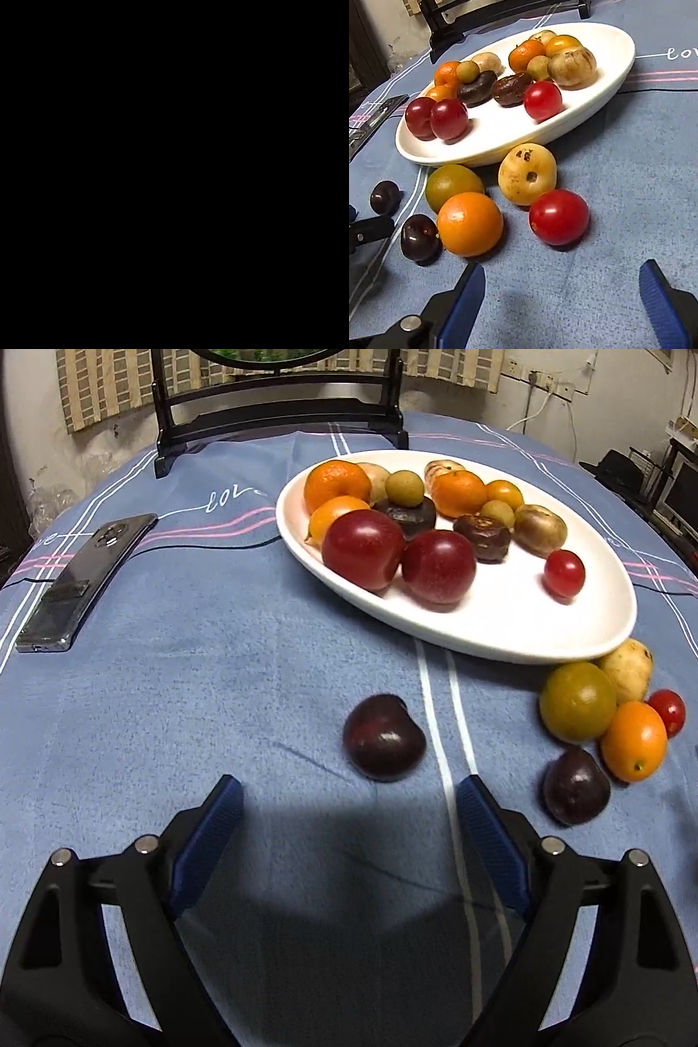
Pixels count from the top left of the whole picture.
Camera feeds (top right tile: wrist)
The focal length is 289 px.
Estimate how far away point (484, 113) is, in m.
0.276
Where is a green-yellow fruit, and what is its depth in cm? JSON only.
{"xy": [453, 184], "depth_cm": 17.6}
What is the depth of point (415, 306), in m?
0.153
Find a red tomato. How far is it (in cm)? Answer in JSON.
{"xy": [558, 216], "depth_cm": 14.3}
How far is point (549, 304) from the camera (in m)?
0.134
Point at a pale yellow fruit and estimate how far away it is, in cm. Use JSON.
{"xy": [526, 173], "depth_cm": 16.6}
